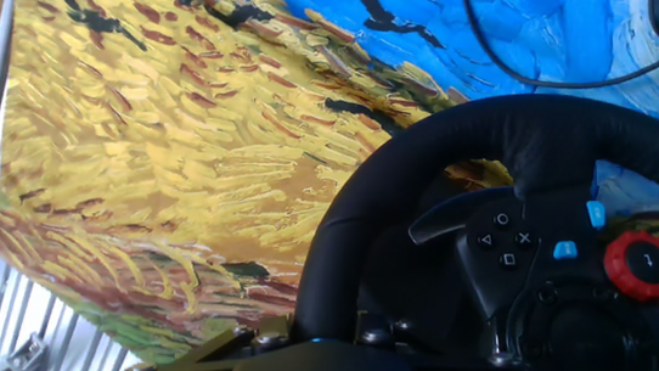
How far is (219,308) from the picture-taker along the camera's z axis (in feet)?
1.862

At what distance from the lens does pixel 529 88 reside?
0.379 m

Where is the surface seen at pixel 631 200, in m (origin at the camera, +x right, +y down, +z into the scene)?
(0.204, 0.010, 0.373)

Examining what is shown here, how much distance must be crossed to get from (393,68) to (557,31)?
0.382 feet

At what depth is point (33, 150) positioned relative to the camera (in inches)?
24.53

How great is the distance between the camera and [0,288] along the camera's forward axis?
731 mm

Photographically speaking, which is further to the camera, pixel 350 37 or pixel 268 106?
pixel 268 106

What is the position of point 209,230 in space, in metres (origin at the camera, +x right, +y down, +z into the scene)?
(-0.118, 0.044, 0.545)

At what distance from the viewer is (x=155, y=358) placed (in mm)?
631

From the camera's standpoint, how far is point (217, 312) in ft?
1.873

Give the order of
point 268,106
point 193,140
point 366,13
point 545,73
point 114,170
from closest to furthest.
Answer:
point 545,73 → point 366,13 → point 268,106 → point 193,140 → point 114,170

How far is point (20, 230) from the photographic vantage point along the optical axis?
67.7 centimetres

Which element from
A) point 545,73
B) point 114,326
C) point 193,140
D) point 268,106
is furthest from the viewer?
point 114,326

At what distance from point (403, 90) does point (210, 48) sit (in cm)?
18.4

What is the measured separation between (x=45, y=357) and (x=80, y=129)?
334 mm

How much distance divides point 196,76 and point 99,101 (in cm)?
12.9

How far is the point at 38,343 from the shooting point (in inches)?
28.33

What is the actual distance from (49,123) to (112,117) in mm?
95

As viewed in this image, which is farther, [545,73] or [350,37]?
[350,37]

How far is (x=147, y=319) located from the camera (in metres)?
0.619

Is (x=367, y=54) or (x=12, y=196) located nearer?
(x=367, y=54)

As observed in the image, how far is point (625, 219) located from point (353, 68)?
220 millimetres

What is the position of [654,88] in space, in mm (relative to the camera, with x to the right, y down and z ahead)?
(206, -62, 347)
